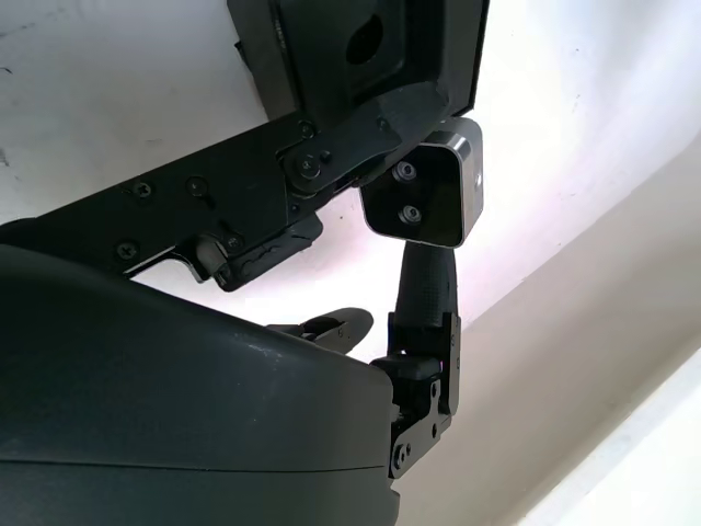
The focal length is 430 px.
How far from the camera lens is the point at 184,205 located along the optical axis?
7.7 centimetres

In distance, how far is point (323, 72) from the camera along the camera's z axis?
0.440 ft

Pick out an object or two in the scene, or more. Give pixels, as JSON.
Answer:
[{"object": "box", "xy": [363, 44]}]

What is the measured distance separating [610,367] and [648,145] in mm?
525

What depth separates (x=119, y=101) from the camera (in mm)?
141

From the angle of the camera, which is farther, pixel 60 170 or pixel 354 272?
pixel 354 272

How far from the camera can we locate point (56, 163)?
0.467ft

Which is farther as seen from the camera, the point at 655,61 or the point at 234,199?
the point at 655,61

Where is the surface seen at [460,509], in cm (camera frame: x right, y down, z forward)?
(20.6, 49.5, 86.5)

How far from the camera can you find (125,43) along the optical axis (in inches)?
5.13

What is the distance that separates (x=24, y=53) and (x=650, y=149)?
2.404 ft

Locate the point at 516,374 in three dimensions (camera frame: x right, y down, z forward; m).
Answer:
(0.349, 0.243, 0.951)

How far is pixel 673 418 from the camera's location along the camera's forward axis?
769 millimetres

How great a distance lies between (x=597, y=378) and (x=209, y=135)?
996 mm

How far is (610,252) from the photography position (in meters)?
0.998

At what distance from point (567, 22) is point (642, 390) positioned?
0.725 meters

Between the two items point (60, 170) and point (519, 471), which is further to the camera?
point (519, 471)

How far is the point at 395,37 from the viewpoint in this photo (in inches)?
6.56
